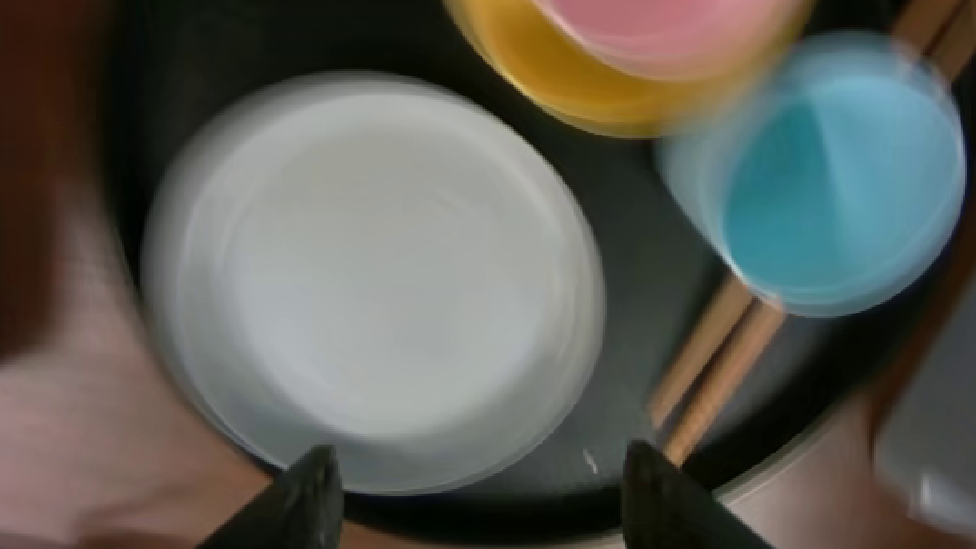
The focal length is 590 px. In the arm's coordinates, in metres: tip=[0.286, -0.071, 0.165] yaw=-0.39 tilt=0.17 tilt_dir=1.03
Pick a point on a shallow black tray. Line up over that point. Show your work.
Shallow black tray: at (253, 9)
Spot straight below the gripper: (474, 232)
Error right in the image ≈ -0.088 m
Error up in the image ≈ 0.089 m
Image right, in the arm's axes = (cos(yaw), sin(yaw)) = (cos(-0.39), sin(-0.39)) = (0.925, -0.380)
Image up, in the arm's axes = (-sin(yaw), cos(yaw)) = (0.380, 0.925)
Move = error right * image right + error up * image up = -0.088 * (0.925, -0.380) + 0.089 * (0.380, 0.925) = (-0.048, 0.116) m
New position = tip + move = (0.286, -0.071) + (-0.048, 0.116) = (0.238, 0.045) m
Distance to move = sqrt((-0.048)^2 + 0.116^2) = 0.126 m
Lined up before the move (within 0.02 m)? 0.126 >= 0.02, so no
